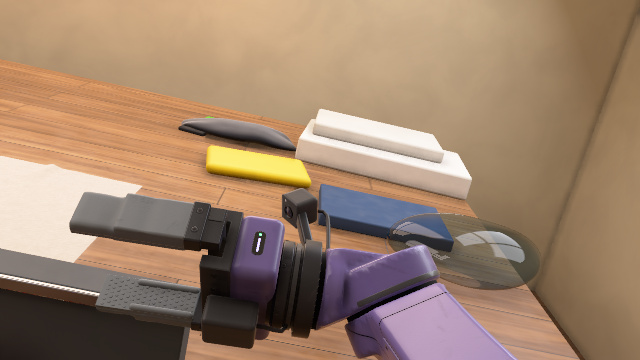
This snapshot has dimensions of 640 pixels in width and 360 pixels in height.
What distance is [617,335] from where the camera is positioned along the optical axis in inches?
95.00

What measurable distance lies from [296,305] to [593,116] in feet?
9.621

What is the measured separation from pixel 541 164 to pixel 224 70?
1694mm

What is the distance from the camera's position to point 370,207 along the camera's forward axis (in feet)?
5.336

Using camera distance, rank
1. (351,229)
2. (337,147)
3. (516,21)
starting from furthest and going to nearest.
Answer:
(516,21)
(337,147)
(351,229)

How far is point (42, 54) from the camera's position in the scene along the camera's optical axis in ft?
9.360

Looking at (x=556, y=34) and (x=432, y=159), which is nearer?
(x=432, y=159)

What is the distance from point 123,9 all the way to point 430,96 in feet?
5.110

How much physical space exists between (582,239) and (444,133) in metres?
0.848

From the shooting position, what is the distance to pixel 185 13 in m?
2.794

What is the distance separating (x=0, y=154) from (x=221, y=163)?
22.61 inches

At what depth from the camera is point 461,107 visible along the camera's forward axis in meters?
2.923

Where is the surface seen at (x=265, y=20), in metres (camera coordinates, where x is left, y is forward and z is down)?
(0.264, 2.802, -0.771)

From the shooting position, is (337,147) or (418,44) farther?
(418,44)

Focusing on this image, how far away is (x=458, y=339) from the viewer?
30.3 cm

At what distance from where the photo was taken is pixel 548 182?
3.038m

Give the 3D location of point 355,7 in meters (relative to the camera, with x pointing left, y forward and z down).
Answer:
(-0.170, 2.783, -0.828)

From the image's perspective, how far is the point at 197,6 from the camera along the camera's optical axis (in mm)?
2784

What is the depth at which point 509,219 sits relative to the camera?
3.099 meters

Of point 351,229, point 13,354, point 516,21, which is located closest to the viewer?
point 13,354

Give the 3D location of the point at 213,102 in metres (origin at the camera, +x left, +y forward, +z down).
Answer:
(0.537, 2.920, -0.390)

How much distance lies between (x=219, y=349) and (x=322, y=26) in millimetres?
2158
